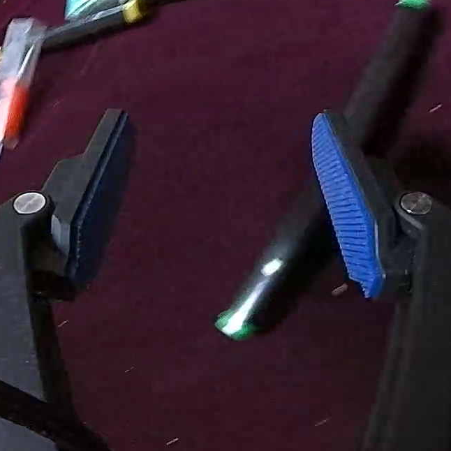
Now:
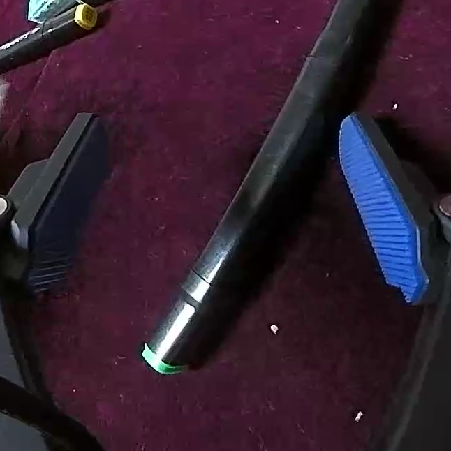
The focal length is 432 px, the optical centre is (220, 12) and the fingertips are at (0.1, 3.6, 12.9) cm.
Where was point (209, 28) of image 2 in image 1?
[262, 39]
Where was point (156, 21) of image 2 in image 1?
[208, 29]
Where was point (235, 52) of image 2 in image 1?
[287, 62]
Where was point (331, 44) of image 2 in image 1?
[388, 58]
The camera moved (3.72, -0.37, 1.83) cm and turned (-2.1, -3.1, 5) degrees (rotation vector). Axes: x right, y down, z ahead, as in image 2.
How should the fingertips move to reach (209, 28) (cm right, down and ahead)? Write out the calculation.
Same point in image 1: (262, 39)
Lens distortion: small
Corrected for the turn = (262, 39) rotated by (2.1, 3.1, -5) degrees = (287, 18)
Disparity in x = 287 - 209 = 78 px
Pixels from centre = 287 - 220 = 67 px
Depth = (focal length * move right - pixels from centre * move ahead) / disparity = (432 * 3.72 - 67 * 1.83) / 78 = (1607.04 - 122.61) / 78 = 1484.43 / 78 = 19.0 cm
Right of the camera = (x - centre x) * depth / focal length = (209 - 220) * 19.0 / 432 = -0.5 cm
Down from the camera = (y - centre y) * depth / focal length = (28 - 12) * 19.0 / 432 = 0.7 cm
From the fingertips = (right, down, depth) - fingertips = (-0.5, 0.7, 19.0) - (0.1, 3.6, 12.9) = (-0.6, -2.9, 6.1) cm
If I closed now, would that point be between the fingertips? no
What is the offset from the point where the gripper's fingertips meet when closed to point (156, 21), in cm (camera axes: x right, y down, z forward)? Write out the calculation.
Same point in image 1: (208, 29)
Lens distortion: small
Corrected for the turn = (208, 29) rotated by (2.1, 3.1, -5) degrees = (232, 13)
Disparity in x = 232 - 156 = 76 px
Pixels from centre = 232 - 220 = 12 px
Depth = (focal length * move right - pixels from centre * move ahead) / disparity = (432 * 3.72 - 12 * 1.83) / 76 = (1607.04 - 21.96) / 76 = 1585.08 / 76 = 20.9 cm
Right of the camera = (x - centre x) * depth / focal length = (156 - 220) * 20.9 / 432 = -3.1 cm
Down from the camera = (y - centre y) * depth / focal length = (21 - 12) * 20.9 / 432 = 0.4 cm
From the fingertips = (right, down, depth) - fingertips = (-3.1, 0.4, 20.9) - (0.1, 3.6, 12.9) = (-3.2, -3.2, 8.0) cm
If I closed now, would that point be between the fingertips? no
